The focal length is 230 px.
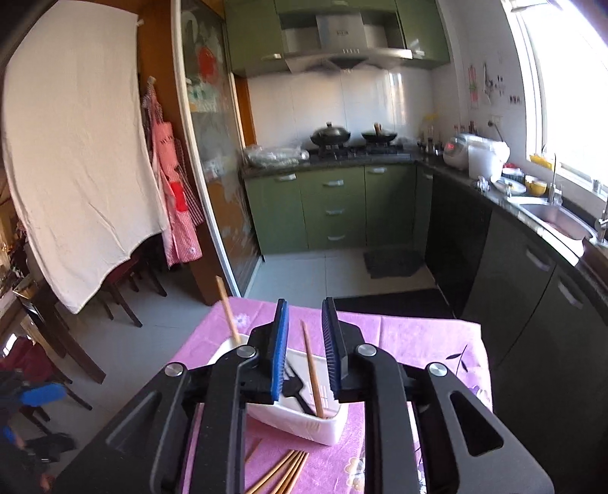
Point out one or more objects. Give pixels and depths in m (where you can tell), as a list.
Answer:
- chopstick (312,370)
- sink (551,217)
- holder (300,412): 0.164 m

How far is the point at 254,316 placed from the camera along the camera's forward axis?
49.3cm

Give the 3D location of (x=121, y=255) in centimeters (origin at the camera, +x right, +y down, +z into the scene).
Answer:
(-83.8, 2.1, 84.4)

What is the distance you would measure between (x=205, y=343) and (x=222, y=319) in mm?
76

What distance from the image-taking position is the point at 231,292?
1.43 m

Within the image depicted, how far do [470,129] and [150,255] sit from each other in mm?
2896

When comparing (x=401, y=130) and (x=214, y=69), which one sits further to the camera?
(x=401, y=130)

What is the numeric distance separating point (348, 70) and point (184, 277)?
232.6cm

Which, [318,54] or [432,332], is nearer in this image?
[432,332]

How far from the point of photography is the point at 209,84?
3.679ft

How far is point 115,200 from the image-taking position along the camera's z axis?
0.82m

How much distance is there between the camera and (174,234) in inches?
44.58

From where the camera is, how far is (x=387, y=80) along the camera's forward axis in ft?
5.30

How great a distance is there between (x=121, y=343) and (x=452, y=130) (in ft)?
10.36

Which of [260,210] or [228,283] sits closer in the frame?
[228,283]

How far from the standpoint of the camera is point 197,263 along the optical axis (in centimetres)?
136.5

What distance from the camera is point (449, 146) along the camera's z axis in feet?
3.71

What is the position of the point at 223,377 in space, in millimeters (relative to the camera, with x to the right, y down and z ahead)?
(-26, 43, 67)
